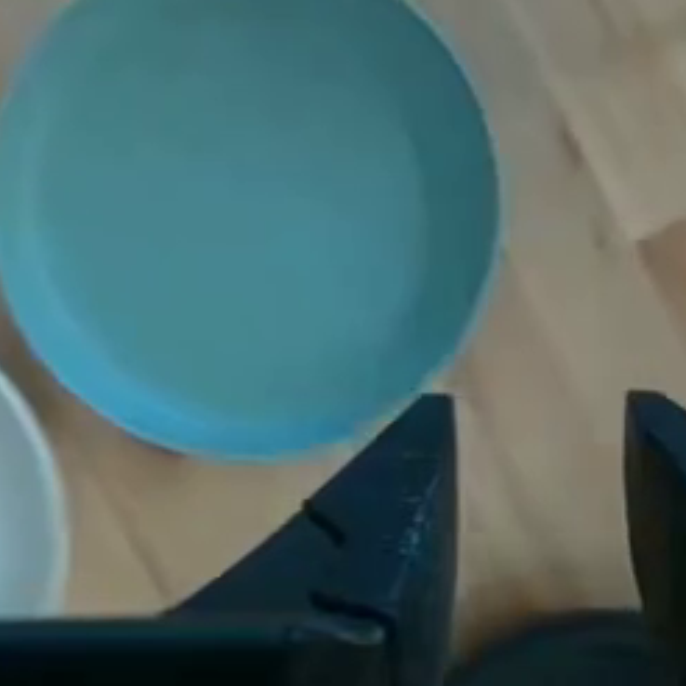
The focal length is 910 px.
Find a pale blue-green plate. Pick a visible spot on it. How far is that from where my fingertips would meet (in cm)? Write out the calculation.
Where the fingertips would meet: pixel (545, 430), depth ~ 10.9 cm
Pale blue-green plate: pixel (241, 179), depth ~ 34.2 cm
Ahead = object depth - fingertip depth = 34.2 - 10.9 = 23.3 cm
Right of the fingertips ~ -9.2 cm
Down from the fingertips ~ -5.5 cm
Straight-line distance = sqrt(ahead**2 + right**2 + down**2) = sqrt(23.3**2 + (-9.2)**2 + (-5.5)**2) = 25.6 cm
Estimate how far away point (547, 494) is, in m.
0.35
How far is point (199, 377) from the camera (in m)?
0.35
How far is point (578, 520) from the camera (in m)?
0.35
